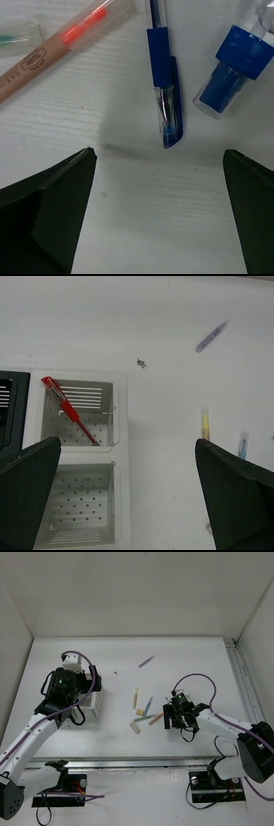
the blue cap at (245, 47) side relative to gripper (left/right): right
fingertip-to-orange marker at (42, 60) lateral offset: left by 6.2 centimeters
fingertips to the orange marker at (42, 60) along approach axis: 3.0 centimeters
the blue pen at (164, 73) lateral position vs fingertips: right by 0.3 centimeters
